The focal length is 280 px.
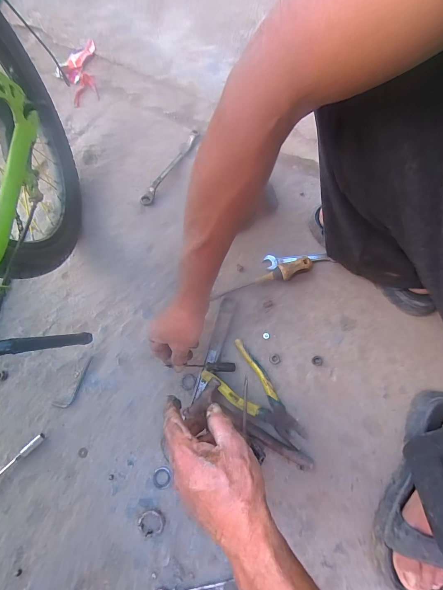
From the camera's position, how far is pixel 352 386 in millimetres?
504

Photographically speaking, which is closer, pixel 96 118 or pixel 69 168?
pixel 69 168

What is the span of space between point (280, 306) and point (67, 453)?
1.464 feet

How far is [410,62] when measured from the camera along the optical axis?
0.604 ft

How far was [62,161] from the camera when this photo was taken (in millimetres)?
556

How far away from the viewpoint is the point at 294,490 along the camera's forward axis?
1.496ft

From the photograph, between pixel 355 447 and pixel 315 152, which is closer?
pixel 355 447

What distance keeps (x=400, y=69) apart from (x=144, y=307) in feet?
1.560

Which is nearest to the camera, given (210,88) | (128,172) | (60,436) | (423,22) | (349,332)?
(423,22)

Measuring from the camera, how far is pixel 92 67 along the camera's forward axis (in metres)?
0.710

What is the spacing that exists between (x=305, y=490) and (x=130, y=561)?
11.32 inches

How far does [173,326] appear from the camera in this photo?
0.382 m

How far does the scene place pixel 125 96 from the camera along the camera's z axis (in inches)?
27.19

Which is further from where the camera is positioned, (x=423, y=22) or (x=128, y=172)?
(x=128, y=172)

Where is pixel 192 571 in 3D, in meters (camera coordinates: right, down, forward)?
(-0.044, 0.414, 0.421)

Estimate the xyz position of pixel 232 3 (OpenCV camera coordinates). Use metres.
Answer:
(0.027, -0.726, 0.696)

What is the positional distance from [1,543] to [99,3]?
112.7 centimetres

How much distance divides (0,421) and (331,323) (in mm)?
609

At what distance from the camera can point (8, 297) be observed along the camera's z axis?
533 mm

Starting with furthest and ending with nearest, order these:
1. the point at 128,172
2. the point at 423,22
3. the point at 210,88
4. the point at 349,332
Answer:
the point at 210,88 > the point at 128,172 > the point at 349,332 > the point at 423,22

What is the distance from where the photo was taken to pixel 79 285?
1.788 ft

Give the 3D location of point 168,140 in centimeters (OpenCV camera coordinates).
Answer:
(-12.8, -37.1, 67.0)
